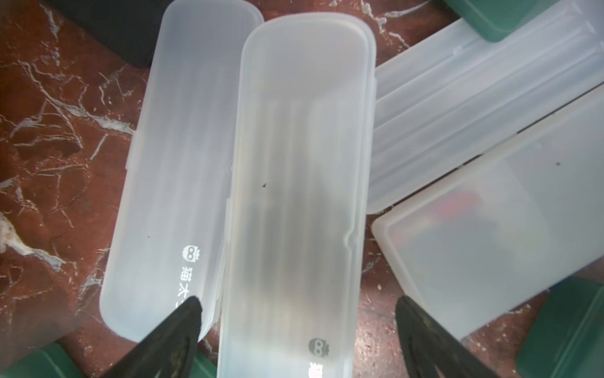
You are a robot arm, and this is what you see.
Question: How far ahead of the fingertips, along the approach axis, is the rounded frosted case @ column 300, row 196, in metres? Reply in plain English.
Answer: The along-axis distance from the fingertips to the rounded frosted case @ column 300, row 196 works out to 0.036 metres.

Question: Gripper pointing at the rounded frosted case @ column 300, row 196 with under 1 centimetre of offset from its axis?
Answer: No.

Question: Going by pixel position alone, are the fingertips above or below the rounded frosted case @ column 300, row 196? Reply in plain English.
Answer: The fingertips appear below the rounded frosted case @ column 300, row 196 in the shot.

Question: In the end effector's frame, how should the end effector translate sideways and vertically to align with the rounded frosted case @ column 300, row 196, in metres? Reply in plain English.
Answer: The alignment correction needed for the rounded frosted case @ column 300, row 196 in the gripper frame is 0.001 metres right and 0.033 metres up.

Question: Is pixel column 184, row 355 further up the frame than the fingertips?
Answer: No.

